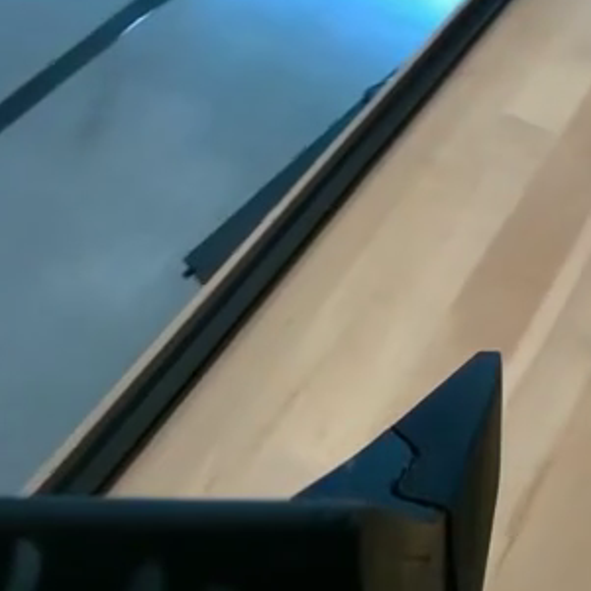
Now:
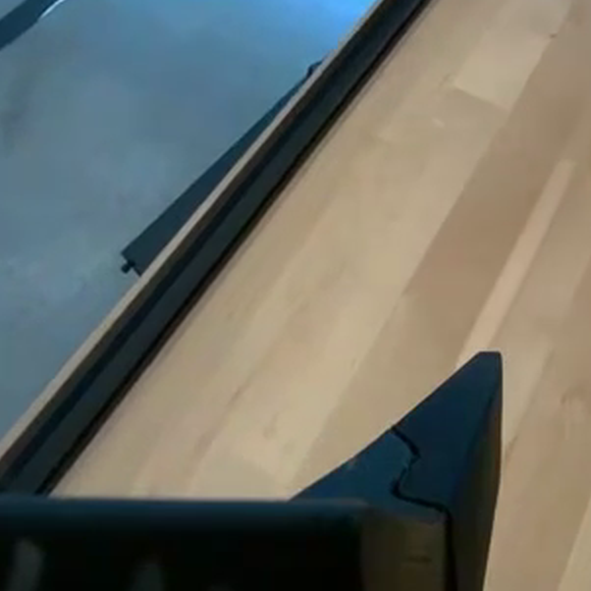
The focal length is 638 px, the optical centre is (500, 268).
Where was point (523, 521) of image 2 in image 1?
[558, 536]
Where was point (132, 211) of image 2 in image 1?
[192, 222]
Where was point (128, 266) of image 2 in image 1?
[189, 272]
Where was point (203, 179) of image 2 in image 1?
[262, 194]
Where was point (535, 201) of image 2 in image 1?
[581, 225]
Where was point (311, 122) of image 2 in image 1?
[370, 143]
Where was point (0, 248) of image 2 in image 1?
[70, 253]
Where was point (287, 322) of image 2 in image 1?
[340, 332]
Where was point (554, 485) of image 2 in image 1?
[590, 503]
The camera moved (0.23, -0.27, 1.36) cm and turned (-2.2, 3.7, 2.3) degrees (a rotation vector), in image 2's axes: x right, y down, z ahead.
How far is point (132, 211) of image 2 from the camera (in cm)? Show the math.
Same point in image 1: (192, 222)
Lens distortion: small
With the camera's turn undone = (192, 222) rotated by (2.2, -3.7, -2.3) degrees = (136, 209)
Disparity in x = 136 - 132 = 4 px, too small to triangulate
Depth by eye ≈ 132.3 cm
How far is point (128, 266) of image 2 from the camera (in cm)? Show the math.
Same point in image 1: (189, 272)
Lens distortion: small
With the camera's turn undone = (189, 272) rotated by (2.2, -3.7, -2.3) degrees = (136, 261)
Disparity in x = 136 - 128 = 8 px, too small to triangulate
Depth by eye ≈ 76.3 cm
